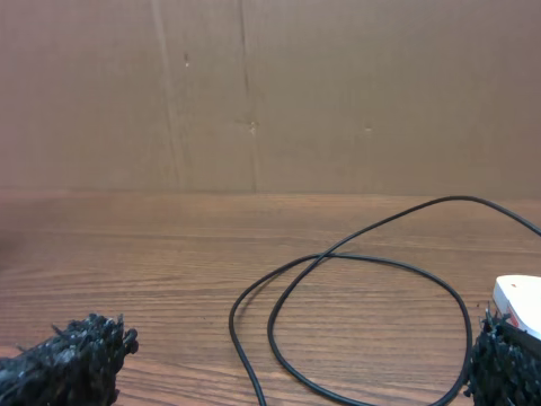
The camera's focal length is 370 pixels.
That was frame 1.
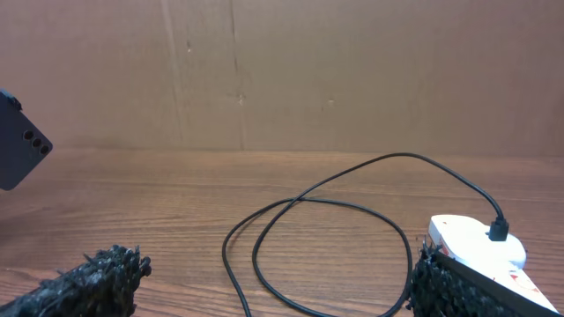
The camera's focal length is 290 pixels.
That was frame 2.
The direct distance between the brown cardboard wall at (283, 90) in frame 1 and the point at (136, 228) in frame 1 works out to 12.3 inches.
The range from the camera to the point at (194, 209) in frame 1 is 24.6 inches.
